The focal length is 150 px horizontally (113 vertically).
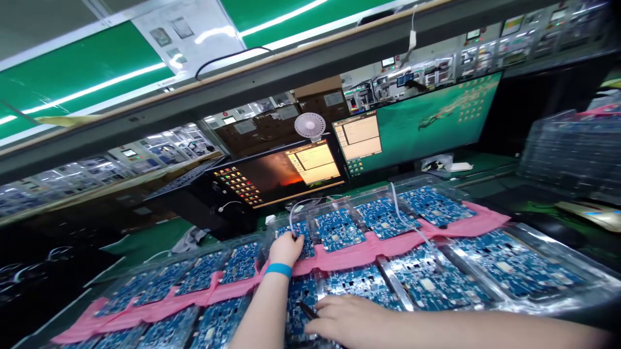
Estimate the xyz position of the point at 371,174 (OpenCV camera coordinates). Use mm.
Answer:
(277, -2, 774)

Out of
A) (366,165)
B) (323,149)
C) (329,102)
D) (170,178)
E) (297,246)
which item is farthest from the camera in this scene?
(170,178)

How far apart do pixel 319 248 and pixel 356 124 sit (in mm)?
490

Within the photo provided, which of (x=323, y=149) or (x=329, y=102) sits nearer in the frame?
(x=323, y=149)

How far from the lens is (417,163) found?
715mm

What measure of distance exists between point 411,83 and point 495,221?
145.30 inches

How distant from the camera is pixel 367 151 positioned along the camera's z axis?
1.877 ft

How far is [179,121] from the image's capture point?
0.713 m

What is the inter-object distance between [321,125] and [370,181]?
447mm

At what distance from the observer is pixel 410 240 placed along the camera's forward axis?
1.072 feet

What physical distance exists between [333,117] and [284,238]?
83.5 cm

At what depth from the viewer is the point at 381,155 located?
59.7 centimetres

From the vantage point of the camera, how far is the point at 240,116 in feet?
9.919

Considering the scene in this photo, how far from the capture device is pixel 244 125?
2.789 ft

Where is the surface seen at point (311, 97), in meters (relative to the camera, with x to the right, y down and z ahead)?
(-0.027, -0.533, 0.803)

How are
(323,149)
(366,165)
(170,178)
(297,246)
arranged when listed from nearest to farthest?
1. (297,246)
2. (323,149)
3. (366,165)
4. (170,178)

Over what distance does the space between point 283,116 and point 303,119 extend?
0.442 meters

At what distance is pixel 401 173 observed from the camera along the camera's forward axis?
2.377 feet

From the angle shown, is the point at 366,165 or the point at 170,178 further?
the point at 170,178

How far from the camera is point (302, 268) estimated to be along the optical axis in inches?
13.88

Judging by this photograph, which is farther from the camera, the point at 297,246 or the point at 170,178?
the point at 170,178

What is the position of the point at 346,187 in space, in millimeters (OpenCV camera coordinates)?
(147, 84, 762)

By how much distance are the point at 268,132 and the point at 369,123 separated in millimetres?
576
